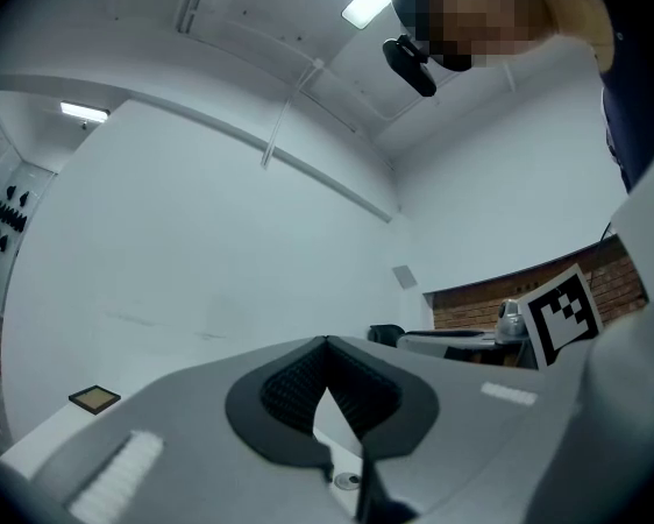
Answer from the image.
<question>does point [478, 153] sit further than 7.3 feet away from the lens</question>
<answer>Nope</answer>
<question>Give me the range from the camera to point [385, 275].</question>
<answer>4.5 feet</answer>
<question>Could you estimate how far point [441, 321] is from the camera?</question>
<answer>4.3 feet</answer>
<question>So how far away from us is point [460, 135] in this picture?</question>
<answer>4.5 feet</answer>
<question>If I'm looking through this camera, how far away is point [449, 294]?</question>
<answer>4.3 feet</answer>
